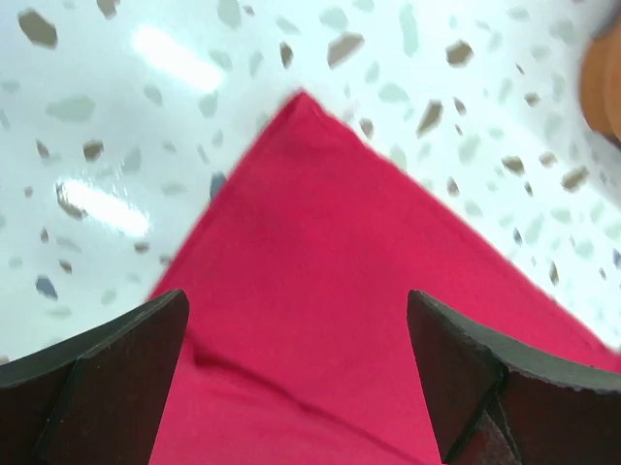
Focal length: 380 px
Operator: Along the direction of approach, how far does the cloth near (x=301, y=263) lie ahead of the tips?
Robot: 7.8 centimetres
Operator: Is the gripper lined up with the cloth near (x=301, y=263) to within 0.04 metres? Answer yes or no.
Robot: no
